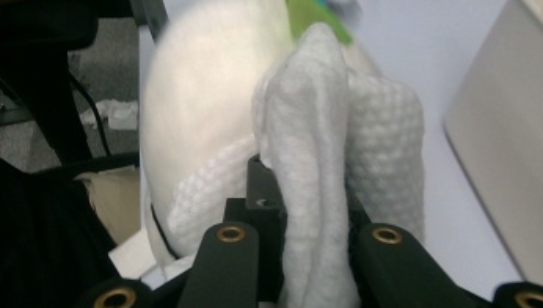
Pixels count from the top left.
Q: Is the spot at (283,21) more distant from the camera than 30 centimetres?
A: No
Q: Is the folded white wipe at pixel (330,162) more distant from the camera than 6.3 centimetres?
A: Yes
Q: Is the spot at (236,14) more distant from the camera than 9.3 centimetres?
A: Yes
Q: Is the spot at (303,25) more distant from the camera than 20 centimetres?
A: No
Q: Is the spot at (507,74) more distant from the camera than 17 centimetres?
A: Yes
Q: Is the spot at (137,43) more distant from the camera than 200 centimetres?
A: No
